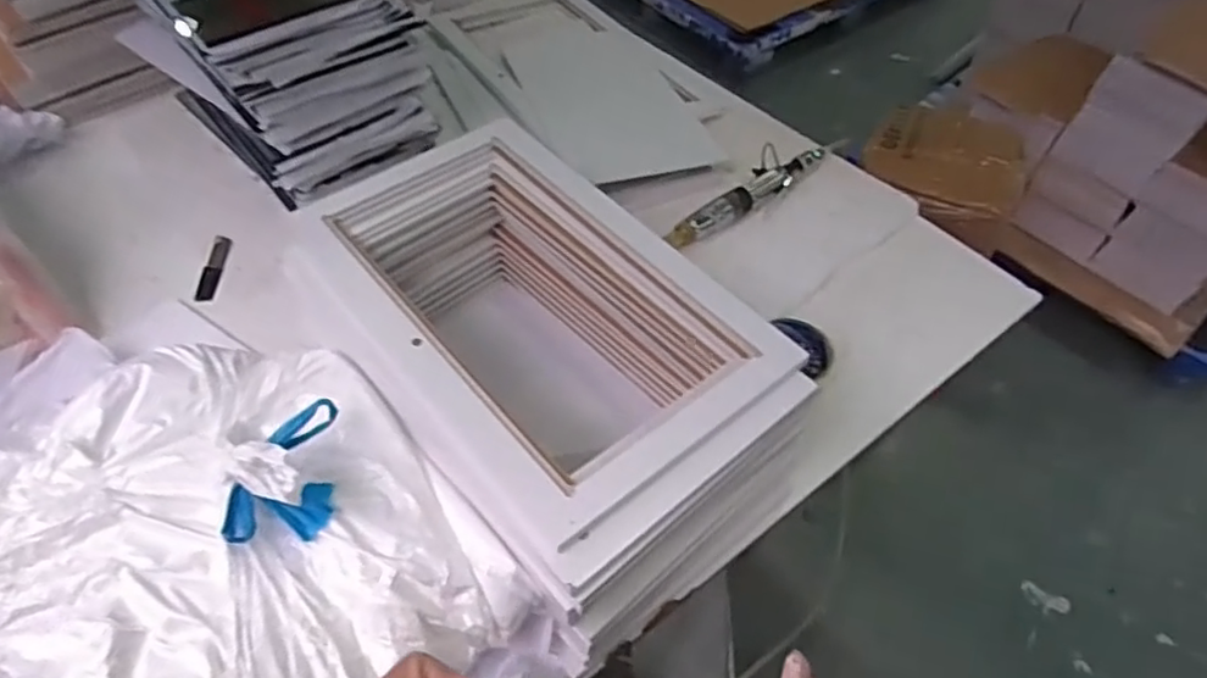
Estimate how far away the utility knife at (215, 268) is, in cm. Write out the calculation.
Edges: (223, 236), (201, 302)
Physical size parallel to the image plane ≈ 8.1 cm
Size in pixels = √((223 − 201)² + (302 − 236)²) = 70 px
Focal length ≈ 760 px
Depth = focal length × physical size / size in pixels = 760 × 8.1 / 70 = 87.9 cm
